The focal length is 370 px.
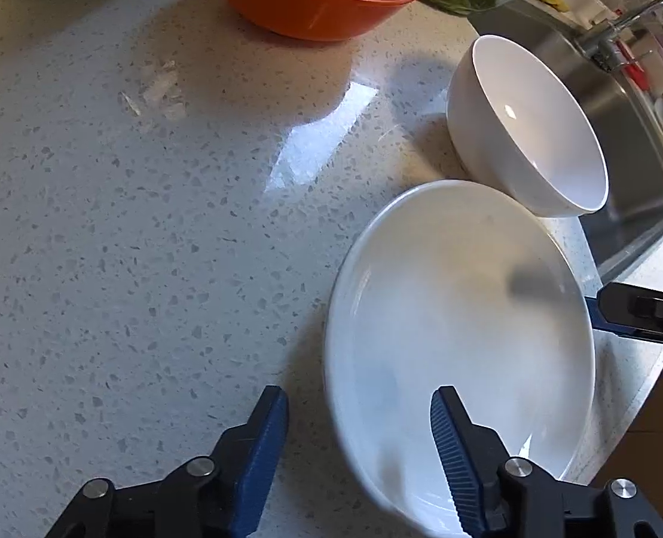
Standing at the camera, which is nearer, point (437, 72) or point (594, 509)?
point (594, 509)

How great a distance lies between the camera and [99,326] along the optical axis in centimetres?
11.9

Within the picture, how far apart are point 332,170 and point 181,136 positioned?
0.238 ft

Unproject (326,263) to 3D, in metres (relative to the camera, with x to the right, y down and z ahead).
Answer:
(-0.002, -0.003, 0.161)

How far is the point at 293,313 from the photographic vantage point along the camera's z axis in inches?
5.89

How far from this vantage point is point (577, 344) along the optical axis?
0.154 m

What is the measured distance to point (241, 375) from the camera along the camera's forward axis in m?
0.135

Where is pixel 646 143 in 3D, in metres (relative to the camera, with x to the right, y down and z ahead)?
(0.697, -0.318, 0.590)

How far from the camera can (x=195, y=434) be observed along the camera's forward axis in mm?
122

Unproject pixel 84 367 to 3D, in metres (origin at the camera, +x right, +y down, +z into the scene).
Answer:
(-0.092, 0.033, 0.113)

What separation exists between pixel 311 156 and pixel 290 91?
0.042 meters

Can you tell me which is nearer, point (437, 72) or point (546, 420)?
point (546, 420)

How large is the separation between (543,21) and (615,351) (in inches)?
21.89

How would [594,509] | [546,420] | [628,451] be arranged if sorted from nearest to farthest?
[594,509] → [546,420] → [628,451]

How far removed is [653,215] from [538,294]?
782 mm

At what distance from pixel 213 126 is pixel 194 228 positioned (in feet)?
0.168

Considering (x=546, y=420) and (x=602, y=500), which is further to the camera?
(x=546, y=420)

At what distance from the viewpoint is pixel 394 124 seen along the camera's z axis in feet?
0.658

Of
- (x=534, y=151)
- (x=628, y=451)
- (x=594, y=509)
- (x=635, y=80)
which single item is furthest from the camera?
(x=628, y=451)

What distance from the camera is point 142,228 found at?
0.443ft

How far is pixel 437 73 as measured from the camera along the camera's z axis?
0.764 ft

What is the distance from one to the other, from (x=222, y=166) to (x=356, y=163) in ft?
0.217

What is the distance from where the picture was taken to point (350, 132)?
7.35 inches
